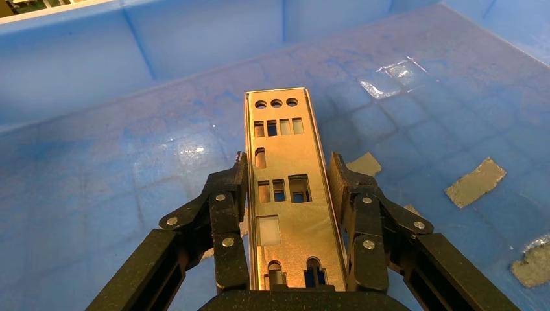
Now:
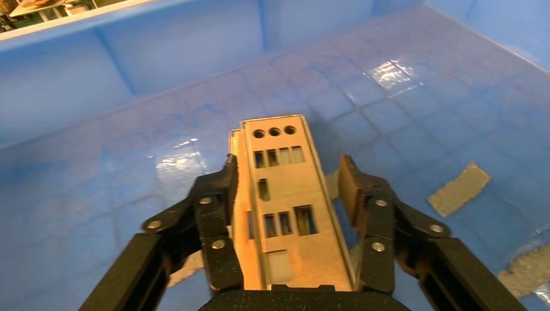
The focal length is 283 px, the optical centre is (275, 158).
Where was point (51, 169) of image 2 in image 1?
[73, 148]
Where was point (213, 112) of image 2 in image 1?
[233, 99]
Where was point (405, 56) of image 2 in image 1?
[421, 53]
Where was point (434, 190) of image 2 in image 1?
[451, 182]
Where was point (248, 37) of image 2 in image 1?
[269, 28]
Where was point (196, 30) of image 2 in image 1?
[221, 17]
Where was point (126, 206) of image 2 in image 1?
[149, 186]
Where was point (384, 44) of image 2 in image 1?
[402, 41]
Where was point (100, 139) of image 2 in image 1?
[121, 121]
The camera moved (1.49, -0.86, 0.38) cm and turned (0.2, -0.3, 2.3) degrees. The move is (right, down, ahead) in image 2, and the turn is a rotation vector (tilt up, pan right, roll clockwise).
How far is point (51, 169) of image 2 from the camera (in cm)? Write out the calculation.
In image 1: (73, 148)
Lens distortion: small
Without the rotation = (73, 148) rotated by (-0.2, 0.3, -2.3) degrees = (75, 157)
Parallax in x = 75 - 51 = 24 px
Pixels from centre = 75 - 275 = -200 px
Depth = (focal length × move right - pixels from centre × move ahead) / parallax = (283 × 1.49 - (-200) × 0.38) / 24 = (421.67 - (-76)) / 24 = 497.67 / 24 = 20.7 cm
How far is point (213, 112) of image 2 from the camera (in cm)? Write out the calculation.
In image 1: (233, 99)
Lens distortion: small
Without the rotation = (233, 99) rotated by (-0.2, 0.3, -2.3) degrees = (232, 102)
Parallax in x = 232 - 213 = 19 px
Pixels from centre = 232 - 275 = -43 px
Depth = (focal length × move right - pixels from centre × move ahead) / parallax = (283 × 1.49 - (-43) × 0.38) / 19 = (421.67 - (-16.34)) / 19 = 438.01 / 19 = 23.1 cm
